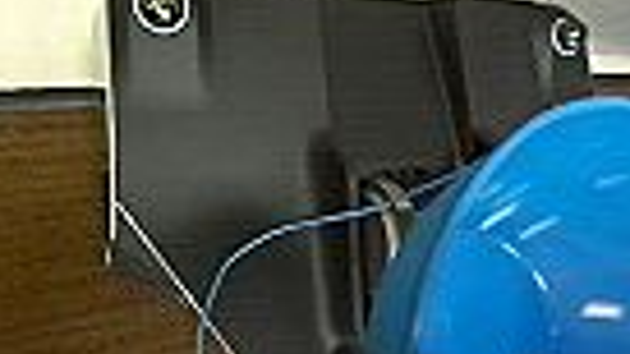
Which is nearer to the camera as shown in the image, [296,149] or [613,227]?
[613,227]

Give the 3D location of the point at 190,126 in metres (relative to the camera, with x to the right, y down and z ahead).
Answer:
(-0.125, -0.051, 0.414)

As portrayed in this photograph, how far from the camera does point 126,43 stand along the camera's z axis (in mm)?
402

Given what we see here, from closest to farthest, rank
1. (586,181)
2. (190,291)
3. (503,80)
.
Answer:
(586,181) → (190,291) → (503,80)

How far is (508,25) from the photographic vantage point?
1.905 feet

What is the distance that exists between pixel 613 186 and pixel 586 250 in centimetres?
3.0

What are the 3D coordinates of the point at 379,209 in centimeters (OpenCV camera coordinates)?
(5.6, 2.8, 37.0)

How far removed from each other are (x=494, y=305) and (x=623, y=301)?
48 mm

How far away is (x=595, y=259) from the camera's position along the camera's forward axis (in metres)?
0.18

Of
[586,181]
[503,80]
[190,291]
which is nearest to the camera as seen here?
[586,181]

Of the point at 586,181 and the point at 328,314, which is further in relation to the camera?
the point at 328,314

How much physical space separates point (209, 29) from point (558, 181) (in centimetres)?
36.9

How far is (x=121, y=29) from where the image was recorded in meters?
0.40

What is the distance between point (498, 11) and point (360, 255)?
40.2 cm

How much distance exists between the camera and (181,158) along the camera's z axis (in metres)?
0.41

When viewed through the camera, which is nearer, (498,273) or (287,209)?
(498,273)

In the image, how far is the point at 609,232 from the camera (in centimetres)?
17.7

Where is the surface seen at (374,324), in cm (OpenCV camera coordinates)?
(2.2, 5.4, 15.4)

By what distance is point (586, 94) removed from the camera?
61.3 centimetres

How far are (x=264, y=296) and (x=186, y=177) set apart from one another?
140mm

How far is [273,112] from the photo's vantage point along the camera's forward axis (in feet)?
1.45

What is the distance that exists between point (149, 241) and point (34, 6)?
44.6cm

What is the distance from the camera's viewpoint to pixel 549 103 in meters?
0.58
